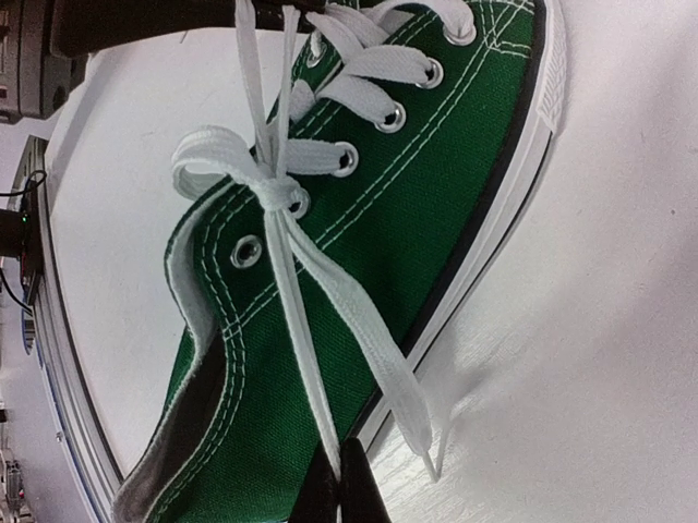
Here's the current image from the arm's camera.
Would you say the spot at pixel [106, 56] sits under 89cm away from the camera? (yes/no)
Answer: yes
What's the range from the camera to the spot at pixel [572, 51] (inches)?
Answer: Looks like 4.1in.
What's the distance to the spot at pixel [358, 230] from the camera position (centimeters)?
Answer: Maybe 10.6cm.
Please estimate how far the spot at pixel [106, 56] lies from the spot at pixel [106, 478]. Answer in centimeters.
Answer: 47.0cm or so.
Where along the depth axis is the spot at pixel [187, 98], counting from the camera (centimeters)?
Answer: It's about 22.5cm away.
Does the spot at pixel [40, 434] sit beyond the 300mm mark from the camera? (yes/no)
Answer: yes
